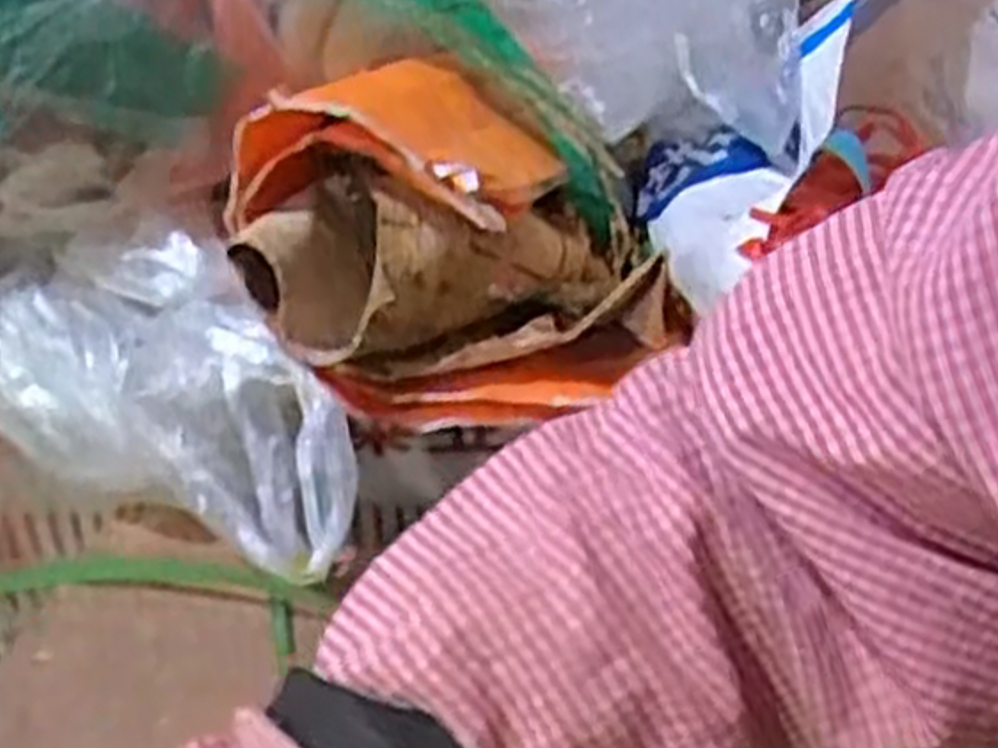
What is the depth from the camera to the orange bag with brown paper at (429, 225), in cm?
54.2
